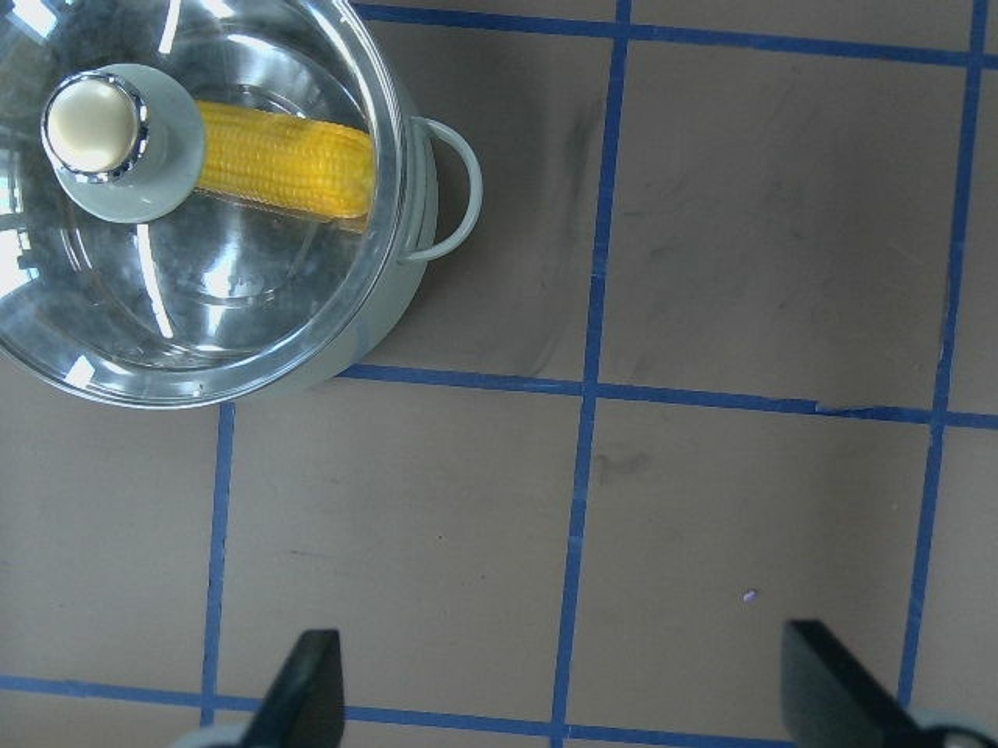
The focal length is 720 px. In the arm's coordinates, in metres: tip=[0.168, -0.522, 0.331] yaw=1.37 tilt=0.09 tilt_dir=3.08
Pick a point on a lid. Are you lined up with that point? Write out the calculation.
Lid: at (167, 281)
Going straight down, the gripper lands at: (529, 459)
Gap right in the image ≈ -0.216 m
Gap up in the image ≈ 0.118 m
Image right, in the arm's axes = (cos(yaw), sin(yaw)) = (cos(1.37), sin(1.37)) = (0.199, 0.980)
Image up, in the arm's axes = (-sin(yaw), cos(yaw)) = (-0.980, 0.199)
Move = gap right × image right + gap up × image up = -0.216 × (0.199, 0.980) + 0.118 × (-0.980, 0.199) = (-0.159, -0.188) m
Goal = tip + move = (0.168, -0.522) + (-0.159, -0.188) = (0.009, -0.710) m
Length of the move = √((-0.159)² + (-0.188)²) = 0.246 m
Lined up (within 0.02 m)? 0.246 ≥ 0.02, so no
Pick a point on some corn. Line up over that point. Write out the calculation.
Corn: at (289, 162)
Going straight down, the gripper lands at: (529, 459)
Gap right in the image ≈ -0.127 m
Gap up in the image ≈ 0.174 m
Image right, in the arm's axes = (cos(yaw), sin(yaw)) = (cos(1.37), sin(1.37)) = (0.199, 0.980)
Image up, in the arm's axes = (-sin(yaw), cos(yaw)) = (-0.980, 0.199)
Move = gap right × image right + gap up × image up = -0.127 × (0.199, 0.980) + 0.174 × (-0.980, 0.199) = (-0.196, -0.090) m
Goal = tip + move = (0.168, -0.522) + (-0.196, -0.090) = (-0.028, -0.612) m
Length of the move = √((-0.196)² + (-0.090)²) = 0.216 m
Lined up before the move (within 0.02 m)? 0.216 ≥ 0.02, so no
